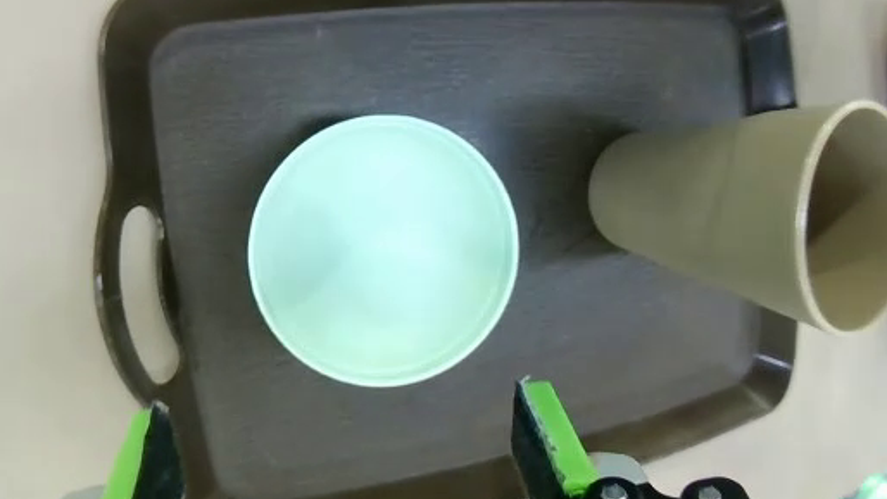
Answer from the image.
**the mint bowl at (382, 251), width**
11.5 centimeters

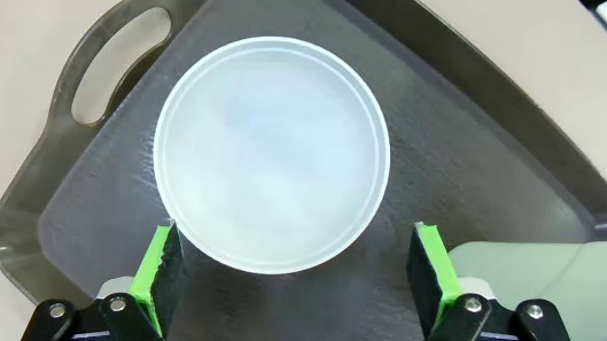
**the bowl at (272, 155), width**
11.4 centimeters

